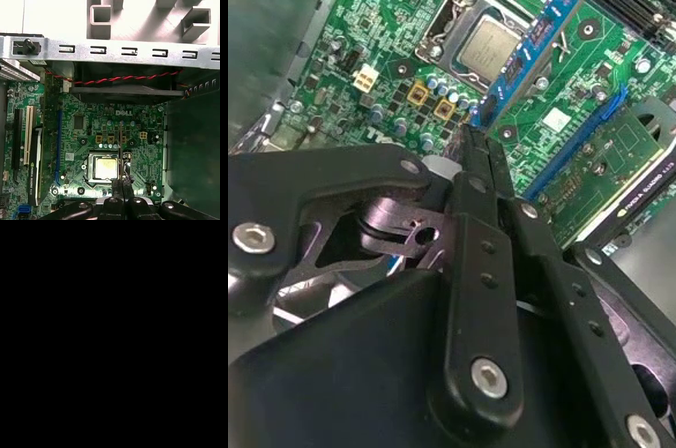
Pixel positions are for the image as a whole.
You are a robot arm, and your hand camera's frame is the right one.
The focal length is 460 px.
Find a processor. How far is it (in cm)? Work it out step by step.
Location: (488, 50)
Opposite edges: (473, 72), (503, 24)
Apparent span = sqrt((503 - 473)**2 + (72 - 24)**2) = 57 px
Physical span ~ 3.0 cm
Depth = focal length * physical span / apparent span = 460 * 3.0 / 57 = 24.2 cm
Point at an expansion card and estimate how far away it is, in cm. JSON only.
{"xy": [627, 159], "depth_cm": 22.5}
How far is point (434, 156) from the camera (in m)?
0.140
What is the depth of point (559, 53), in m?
0.257
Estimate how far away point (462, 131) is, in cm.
16.2
